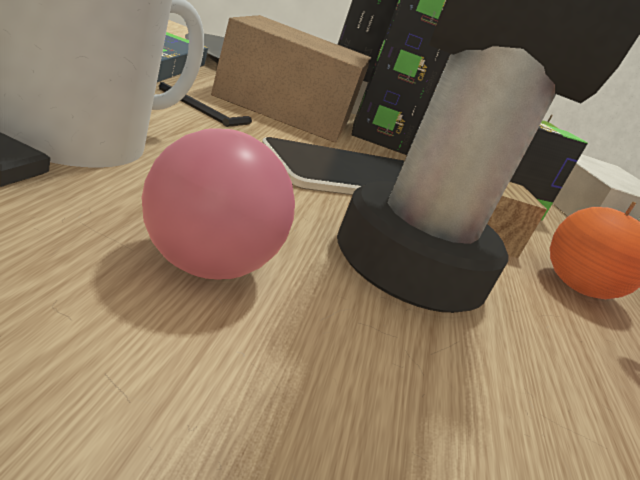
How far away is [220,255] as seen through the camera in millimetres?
211

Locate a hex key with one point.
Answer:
[209, 111]

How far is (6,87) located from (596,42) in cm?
28.4

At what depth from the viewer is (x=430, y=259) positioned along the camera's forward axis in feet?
0.87

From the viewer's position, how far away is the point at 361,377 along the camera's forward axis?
21.8 cm

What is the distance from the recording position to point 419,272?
270 mm

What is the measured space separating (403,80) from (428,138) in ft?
0.87

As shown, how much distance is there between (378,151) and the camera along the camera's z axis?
526mm

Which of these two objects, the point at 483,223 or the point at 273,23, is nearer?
the point at 483,223

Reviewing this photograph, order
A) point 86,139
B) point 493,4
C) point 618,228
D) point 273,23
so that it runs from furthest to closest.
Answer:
1. point 273,23
2. point 618,228
3. point 86,139
4. point 493,4

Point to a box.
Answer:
[289, 75]

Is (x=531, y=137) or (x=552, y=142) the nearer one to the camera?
(x=531, y=137)

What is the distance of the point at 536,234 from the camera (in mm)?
461

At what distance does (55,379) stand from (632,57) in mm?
4310

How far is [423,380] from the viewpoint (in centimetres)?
23.0

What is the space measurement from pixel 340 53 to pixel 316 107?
0.06m

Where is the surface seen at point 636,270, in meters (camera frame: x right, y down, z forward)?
(0.204, 0.020, 0.340)

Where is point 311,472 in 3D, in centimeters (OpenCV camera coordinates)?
(-0.3, 7.5, 16.9)

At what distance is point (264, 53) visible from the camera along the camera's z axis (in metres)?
0.48
